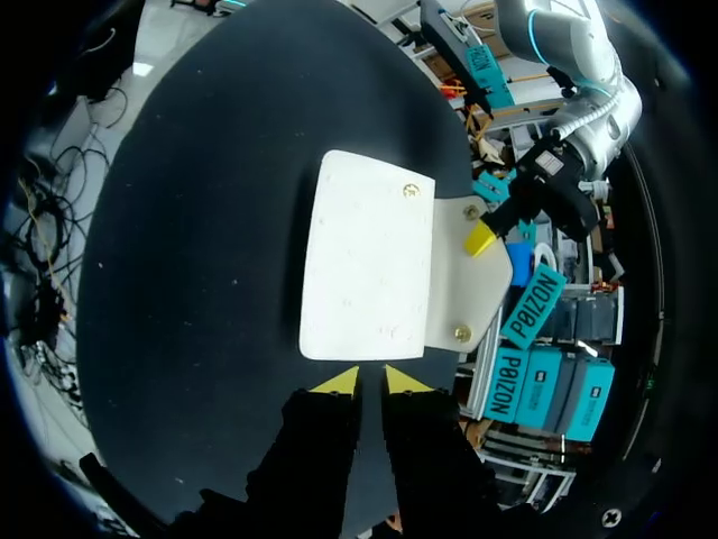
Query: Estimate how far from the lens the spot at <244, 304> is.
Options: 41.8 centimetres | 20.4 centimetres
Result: 20.4 centimetres
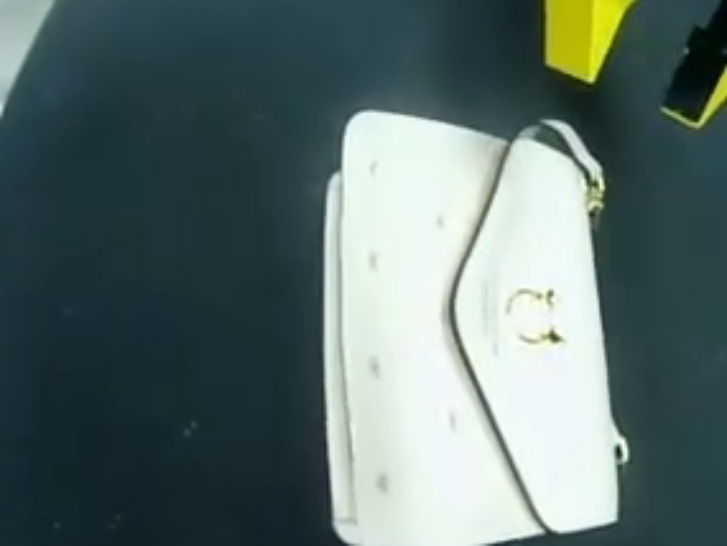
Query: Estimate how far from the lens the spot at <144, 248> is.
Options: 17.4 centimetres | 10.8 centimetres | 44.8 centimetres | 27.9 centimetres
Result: 27.9 centimetres
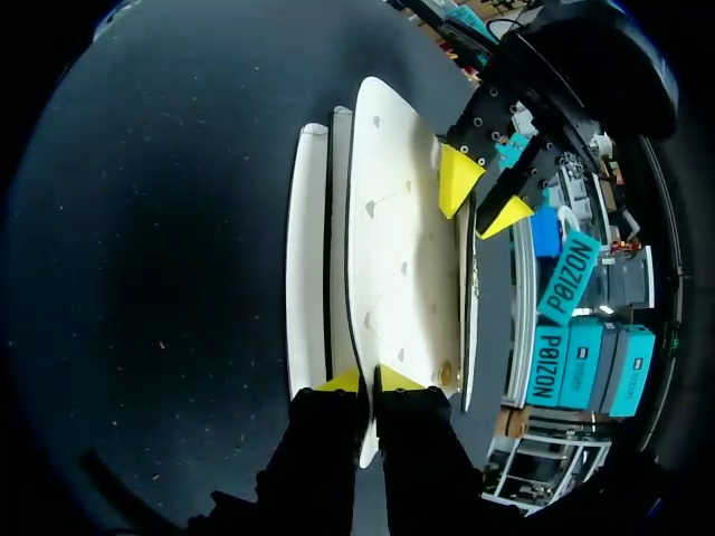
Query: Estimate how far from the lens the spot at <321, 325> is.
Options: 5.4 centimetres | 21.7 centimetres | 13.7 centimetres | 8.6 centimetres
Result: 13.7 centimetres
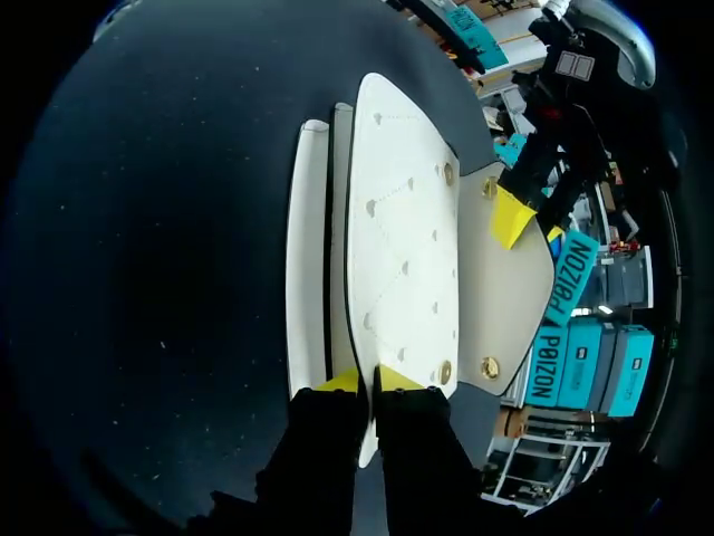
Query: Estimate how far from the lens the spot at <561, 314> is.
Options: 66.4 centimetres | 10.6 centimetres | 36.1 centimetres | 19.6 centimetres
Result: 66.4 centimetres
